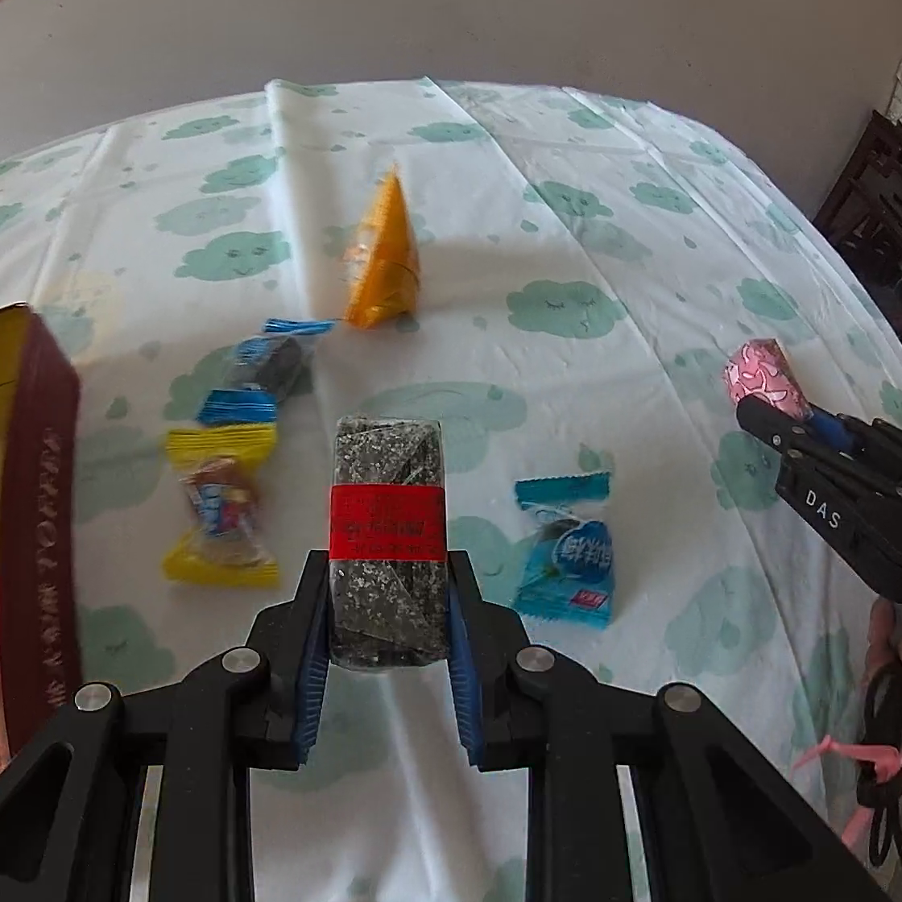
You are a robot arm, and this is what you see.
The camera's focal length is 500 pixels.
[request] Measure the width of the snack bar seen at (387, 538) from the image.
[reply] Approximately 0.025 meters.
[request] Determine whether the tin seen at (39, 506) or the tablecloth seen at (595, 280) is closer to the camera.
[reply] The tin.
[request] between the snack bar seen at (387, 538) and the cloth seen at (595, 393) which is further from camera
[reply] The cloth.
